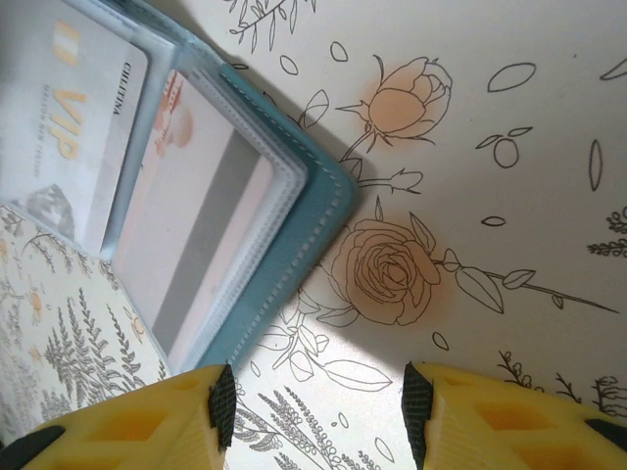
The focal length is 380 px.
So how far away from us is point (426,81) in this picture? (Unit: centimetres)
8.0 cm.
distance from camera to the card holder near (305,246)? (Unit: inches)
4.0 in.
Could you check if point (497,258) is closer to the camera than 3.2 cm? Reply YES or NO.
NO.
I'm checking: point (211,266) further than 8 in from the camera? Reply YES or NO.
NO.
